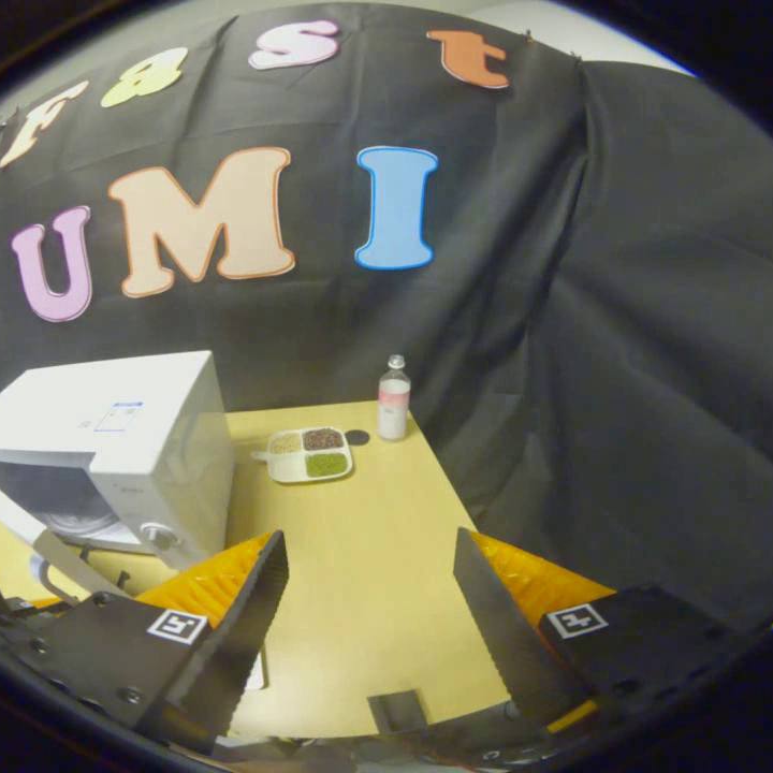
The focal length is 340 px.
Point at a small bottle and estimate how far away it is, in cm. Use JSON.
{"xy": [393, 399], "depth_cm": 62.6}
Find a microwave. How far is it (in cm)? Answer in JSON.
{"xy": [111, 429], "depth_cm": 30.7}
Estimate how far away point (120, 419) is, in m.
0.326
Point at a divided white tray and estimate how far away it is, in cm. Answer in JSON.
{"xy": [311, 453], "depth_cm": 63.8}
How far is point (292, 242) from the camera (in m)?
0.566
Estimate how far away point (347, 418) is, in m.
0.759
